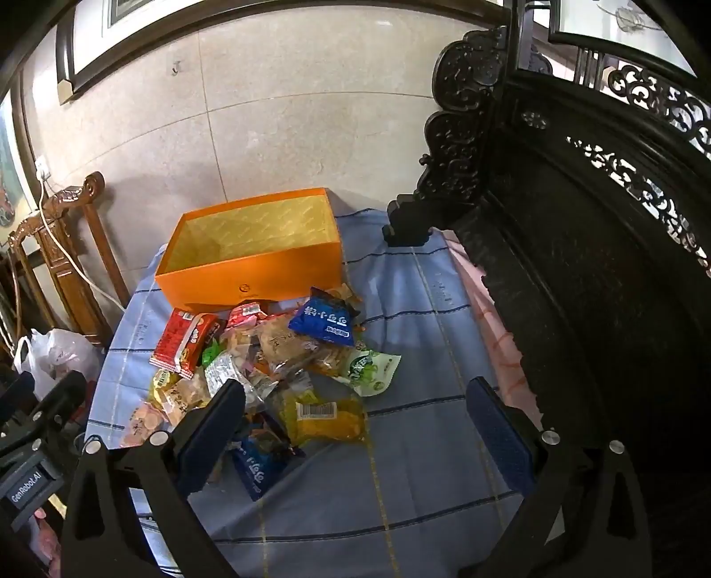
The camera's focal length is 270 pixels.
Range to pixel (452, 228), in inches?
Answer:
Pixel (452, 228) sits 22.2 in from the camera.
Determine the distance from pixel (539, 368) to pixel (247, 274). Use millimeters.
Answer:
As the crow flies, pixel (539, 368) to pixel (247, 274) is 477 mm.
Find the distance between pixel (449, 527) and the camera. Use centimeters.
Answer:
The range from the camera to pixel (449, 527) is 25.1 cm.
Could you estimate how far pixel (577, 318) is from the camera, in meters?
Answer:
The camera sees pixel (577, 318) at a depth of 0.285 m.
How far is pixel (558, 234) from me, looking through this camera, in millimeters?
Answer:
Pixel (558, 234) appears at a camera distance of 317 mm.
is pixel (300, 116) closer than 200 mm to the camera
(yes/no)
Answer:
No.
